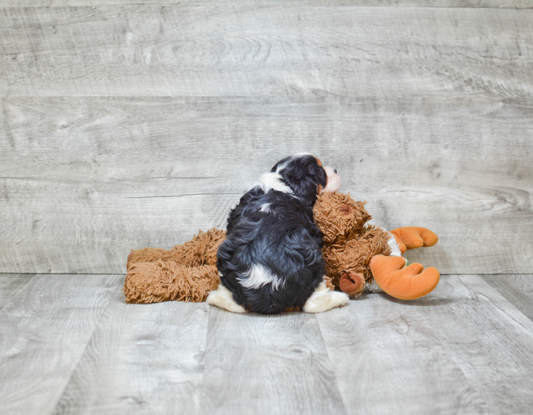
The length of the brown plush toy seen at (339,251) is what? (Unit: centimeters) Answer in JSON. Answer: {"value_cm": 45.2}
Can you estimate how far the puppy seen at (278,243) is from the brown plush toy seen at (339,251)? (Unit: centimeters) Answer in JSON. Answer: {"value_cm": 11.8}
